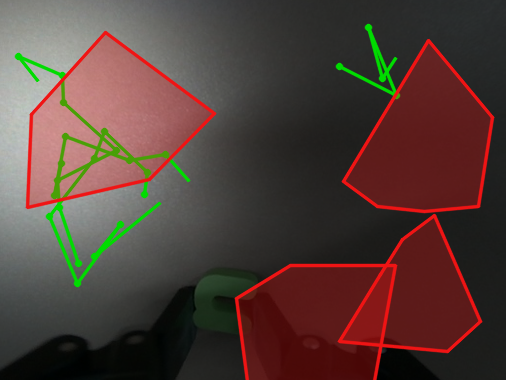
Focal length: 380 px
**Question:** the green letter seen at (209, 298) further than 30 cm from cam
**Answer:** Nope.

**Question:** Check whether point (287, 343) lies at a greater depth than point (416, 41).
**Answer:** Nope.

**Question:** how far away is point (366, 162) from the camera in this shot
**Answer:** About 14.8 cm from the camera.

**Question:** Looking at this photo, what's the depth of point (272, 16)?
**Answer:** Around 14.3 cm.

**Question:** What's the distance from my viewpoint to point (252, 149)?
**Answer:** It's 14.9 cm away.

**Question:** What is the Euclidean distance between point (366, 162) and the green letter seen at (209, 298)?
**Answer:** ~8.1 cm

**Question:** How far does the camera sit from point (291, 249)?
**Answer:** The depth is 15.3 cm.

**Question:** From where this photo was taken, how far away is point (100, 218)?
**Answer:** 15.5 cm or so.

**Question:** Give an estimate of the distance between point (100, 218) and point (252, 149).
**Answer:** ~6.9 cm

